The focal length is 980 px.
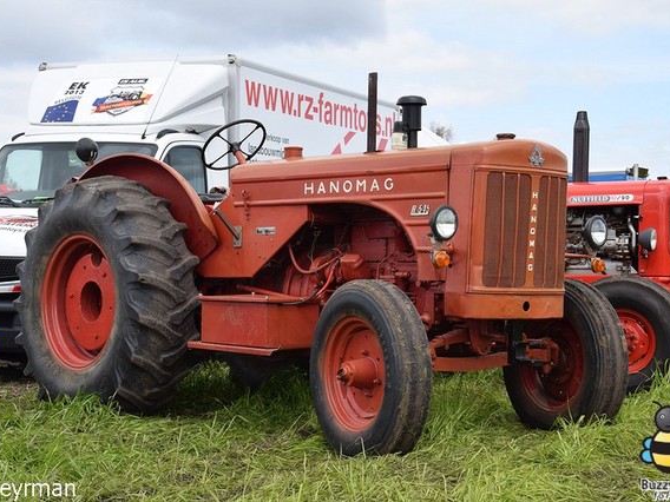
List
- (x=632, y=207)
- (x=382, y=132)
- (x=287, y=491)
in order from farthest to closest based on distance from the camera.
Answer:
(x=382, y=132)
(x=632, y=207)
(x=287, y=491)

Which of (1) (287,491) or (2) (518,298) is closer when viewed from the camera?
(1) (287,491)

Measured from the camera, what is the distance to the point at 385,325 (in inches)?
180

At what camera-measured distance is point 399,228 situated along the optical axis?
5.27m

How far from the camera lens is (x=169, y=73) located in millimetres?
8824

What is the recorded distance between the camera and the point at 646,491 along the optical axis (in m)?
4.02

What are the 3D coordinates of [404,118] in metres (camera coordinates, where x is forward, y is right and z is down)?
(5.64, 0.40, -0.76)

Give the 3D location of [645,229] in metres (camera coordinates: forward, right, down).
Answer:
(8.10, 2.57, -0.18)

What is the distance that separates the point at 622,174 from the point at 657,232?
588cm

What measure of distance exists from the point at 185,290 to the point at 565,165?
2215 mm

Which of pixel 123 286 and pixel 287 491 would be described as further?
pixel 123 286

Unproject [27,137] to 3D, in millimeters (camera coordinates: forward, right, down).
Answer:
(8571, -2702, -1001)

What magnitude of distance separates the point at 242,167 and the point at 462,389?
198 cm

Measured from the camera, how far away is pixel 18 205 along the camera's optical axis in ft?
25.7

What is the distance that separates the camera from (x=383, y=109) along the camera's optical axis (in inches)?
486

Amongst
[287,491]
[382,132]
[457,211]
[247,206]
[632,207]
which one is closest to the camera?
[287,491]

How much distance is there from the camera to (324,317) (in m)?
4.93

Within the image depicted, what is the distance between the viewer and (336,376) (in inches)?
193

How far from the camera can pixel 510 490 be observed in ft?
12.7

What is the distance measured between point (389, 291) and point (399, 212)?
0.56 m

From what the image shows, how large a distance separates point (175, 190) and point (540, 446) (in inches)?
105

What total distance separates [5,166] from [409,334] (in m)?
5.11
